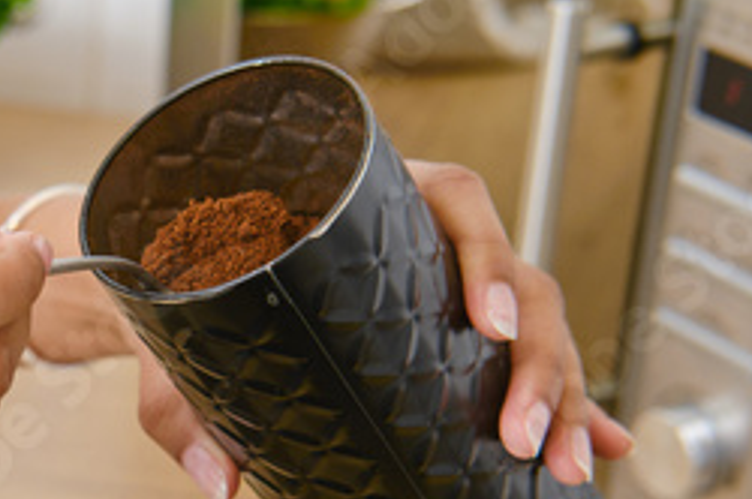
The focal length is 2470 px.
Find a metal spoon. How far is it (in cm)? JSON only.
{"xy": [109, 269], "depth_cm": 65.5}
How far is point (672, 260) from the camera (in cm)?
105.0
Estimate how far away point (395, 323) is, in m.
0.646
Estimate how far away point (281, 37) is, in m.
1.281
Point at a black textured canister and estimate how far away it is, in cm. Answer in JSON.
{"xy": [359, 389], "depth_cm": 64.6}
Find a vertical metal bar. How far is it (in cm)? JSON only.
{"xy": [551, 130], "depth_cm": 99.5}
